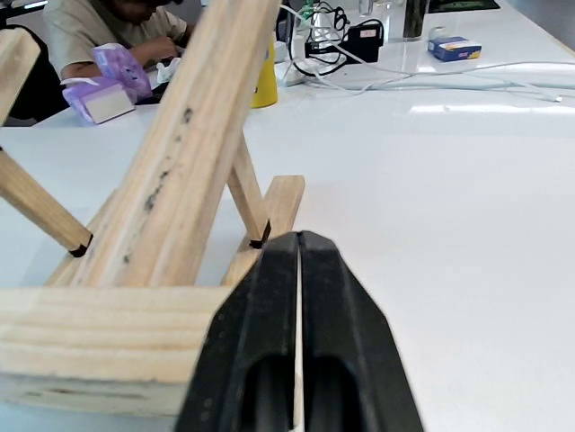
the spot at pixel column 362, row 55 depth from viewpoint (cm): 64.8
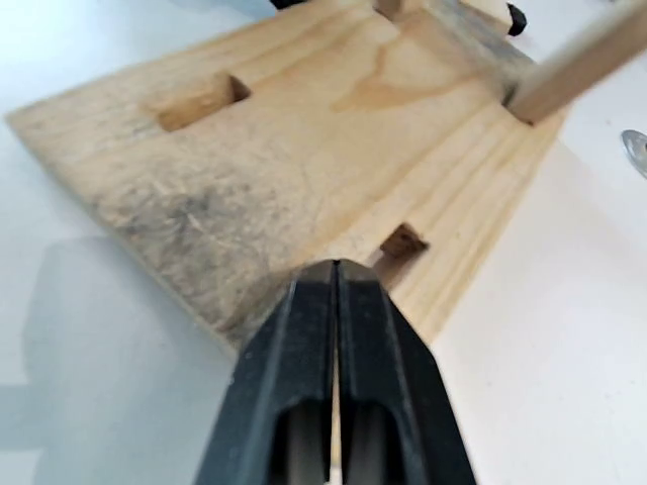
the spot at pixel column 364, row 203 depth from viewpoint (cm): 11.6
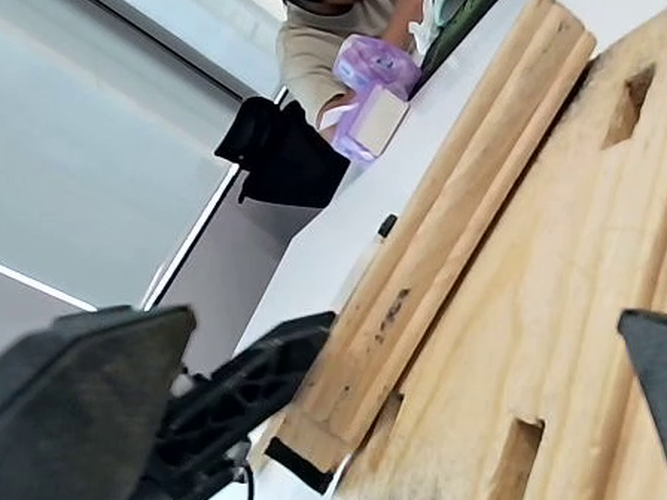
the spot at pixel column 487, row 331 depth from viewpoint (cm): 16.6
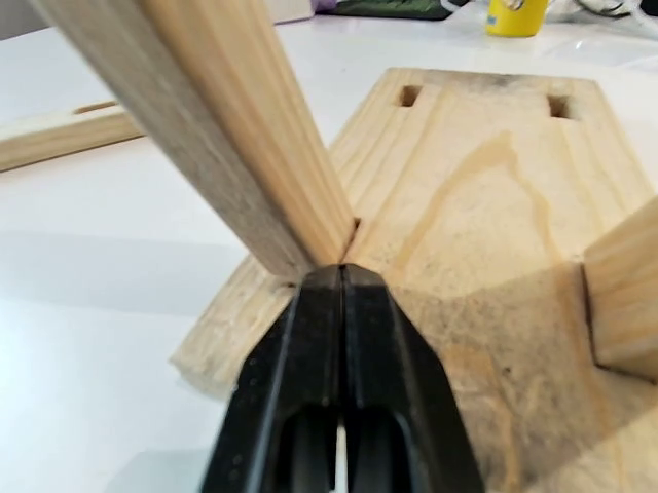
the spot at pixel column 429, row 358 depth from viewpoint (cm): 6.2
